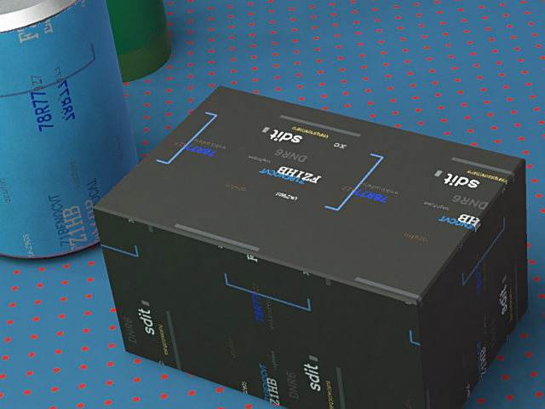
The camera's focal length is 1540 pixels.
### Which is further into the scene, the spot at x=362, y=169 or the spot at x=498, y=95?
Of the two, the spot at x=362, y=169 and the spot at x=498, y=95, the farther is the spot at x=498, y=95.

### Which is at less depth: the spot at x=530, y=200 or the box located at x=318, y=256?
In the depth comparison of the spot at x=530, y=200 and the box located at x=318, y=256, the closer one is the box located at x=318, y=256.

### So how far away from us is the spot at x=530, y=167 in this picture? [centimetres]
Looking through the camera, the spot at x=530, y=167 is about 62.0 centimetres away.

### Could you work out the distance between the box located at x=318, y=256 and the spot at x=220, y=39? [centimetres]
Going straight from the box located at x=318, y=256 to the spot at x=220, y=39 covers 26.3 centimetres.

